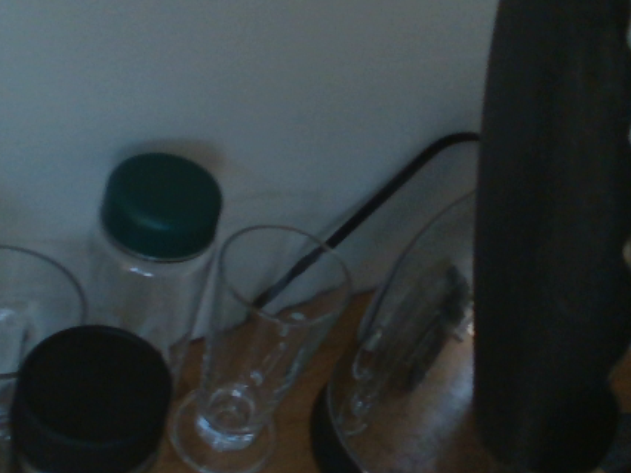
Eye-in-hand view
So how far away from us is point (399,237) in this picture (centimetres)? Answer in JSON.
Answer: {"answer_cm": 68.6}
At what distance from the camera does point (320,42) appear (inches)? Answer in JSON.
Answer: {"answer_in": 18.8}
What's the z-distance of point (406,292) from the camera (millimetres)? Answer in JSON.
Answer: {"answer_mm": 516}
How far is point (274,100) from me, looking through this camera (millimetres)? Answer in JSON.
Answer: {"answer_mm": 493}
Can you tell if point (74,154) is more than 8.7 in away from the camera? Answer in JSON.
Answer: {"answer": true}
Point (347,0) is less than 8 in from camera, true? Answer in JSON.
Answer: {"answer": false}
